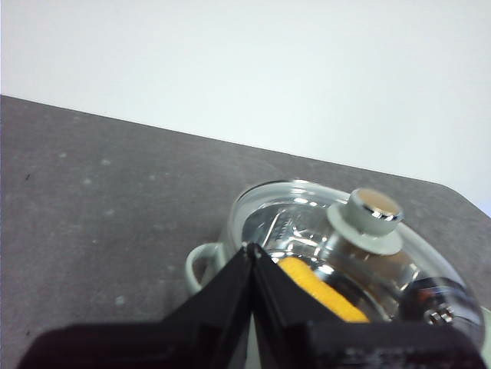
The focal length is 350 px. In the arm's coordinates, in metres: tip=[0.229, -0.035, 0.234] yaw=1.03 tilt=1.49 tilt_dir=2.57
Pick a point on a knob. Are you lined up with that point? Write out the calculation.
Knob: at (374, 212)
Spot straight below the gripper: below the image
Offset right in the image ≈ 0.114 m
Offset up in the image ≈ 0.140 m
Image right, in the arm's axes = (cos(yaw), sin(yaw)) = (cos(1.03), sin(1.03)) = (0.515, 0.857)
Image up, in the arm's axes = (-sin(yaw), cos(yaw)) = (-0.857, 0.515)
Move = offset right × image right + offset up × image up = 0.114 × (0.515, 0.857) + 0.140 × (-0.857, 0.515) = (-0.061, 0.170) m
Goal = tip + move = (0.229, -0.035) + (-0.061, 0.170) = (0.168, 0.135) m
Distance to move = √((-0.061)² + 0.170²) = 0.181 m
Lined up (within 0.02 m)? 0.181 ≥ 0.02, so no
